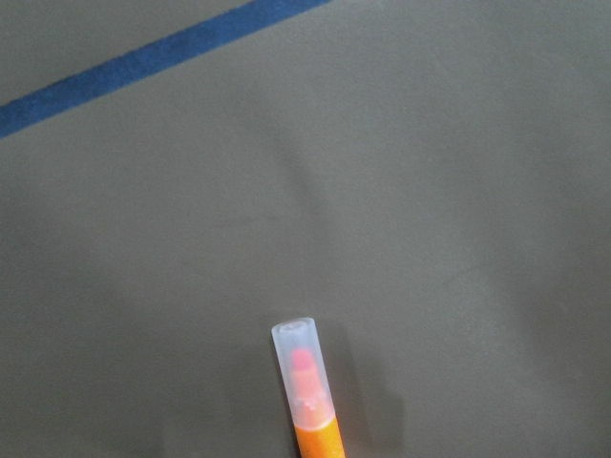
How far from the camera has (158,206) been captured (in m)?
0.159

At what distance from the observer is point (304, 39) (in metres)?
0.158

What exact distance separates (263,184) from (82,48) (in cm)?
7.8

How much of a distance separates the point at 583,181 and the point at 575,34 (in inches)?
2.14

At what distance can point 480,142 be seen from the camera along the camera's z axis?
0.164 meters

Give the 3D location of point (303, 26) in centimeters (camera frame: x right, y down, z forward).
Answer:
(-0.1, -7.3, 15.7)

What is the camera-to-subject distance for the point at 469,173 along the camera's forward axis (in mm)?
165

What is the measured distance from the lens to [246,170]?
160mm

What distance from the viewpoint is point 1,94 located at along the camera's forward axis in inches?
6.02

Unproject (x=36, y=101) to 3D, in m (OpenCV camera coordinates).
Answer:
(-0.094, -0.045, 0.154)

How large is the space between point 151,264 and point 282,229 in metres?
0.049

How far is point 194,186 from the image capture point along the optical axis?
0.522 feet

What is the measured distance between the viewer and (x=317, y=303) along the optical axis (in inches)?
6.49

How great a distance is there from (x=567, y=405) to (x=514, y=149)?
102mm

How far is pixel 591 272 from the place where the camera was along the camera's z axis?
170 mm

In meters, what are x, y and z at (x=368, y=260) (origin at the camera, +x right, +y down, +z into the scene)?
(0.023, 0.011, 0.165)

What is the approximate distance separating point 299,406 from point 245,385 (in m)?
0.023

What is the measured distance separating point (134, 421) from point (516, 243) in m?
0.157
